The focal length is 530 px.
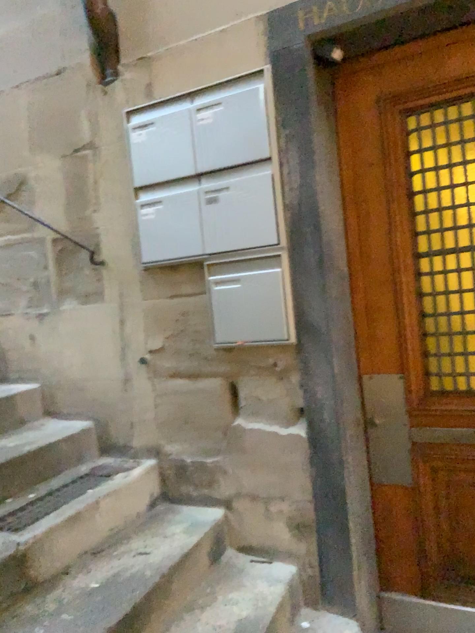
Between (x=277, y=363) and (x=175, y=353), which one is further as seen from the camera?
(x=175, y=353)

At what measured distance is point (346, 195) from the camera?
6.49 ft

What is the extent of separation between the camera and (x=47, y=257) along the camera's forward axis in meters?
2.45

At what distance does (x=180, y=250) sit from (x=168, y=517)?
1.00 m

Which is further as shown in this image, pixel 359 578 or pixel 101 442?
pixel 101 442

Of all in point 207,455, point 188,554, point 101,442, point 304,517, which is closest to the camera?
point 188,554

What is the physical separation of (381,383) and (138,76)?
1.58 metres

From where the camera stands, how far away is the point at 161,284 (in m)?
2.14

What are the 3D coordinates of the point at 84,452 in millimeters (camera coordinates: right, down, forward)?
(-622, 584, 2160)

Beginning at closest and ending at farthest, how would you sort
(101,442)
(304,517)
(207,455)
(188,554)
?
(188,554) → (304,517) → (207,455) → (101,442)

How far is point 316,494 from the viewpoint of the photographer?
1854mm

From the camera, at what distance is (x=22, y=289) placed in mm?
2547

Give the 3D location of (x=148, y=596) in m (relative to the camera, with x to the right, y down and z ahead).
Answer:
(-0.25, 0.82, 1.52)

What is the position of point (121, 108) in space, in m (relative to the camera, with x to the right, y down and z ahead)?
(-0.48, -0.84, 2.21)

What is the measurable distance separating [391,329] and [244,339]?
0.53 metres

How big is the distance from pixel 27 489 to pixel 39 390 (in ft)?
2.11

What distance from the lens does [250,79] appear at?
1.89 metres

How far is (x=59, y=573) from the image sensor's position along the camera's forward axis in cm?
160

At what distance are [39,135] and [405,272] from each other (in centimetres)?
173

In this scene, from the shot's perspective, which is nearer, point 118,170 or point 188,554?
point 188,554

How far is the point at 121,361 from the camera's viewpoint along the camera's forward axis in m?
2.23

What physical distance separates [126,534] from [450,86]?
1.90m

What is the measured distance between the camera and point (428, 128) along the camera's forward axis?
182 centimetres
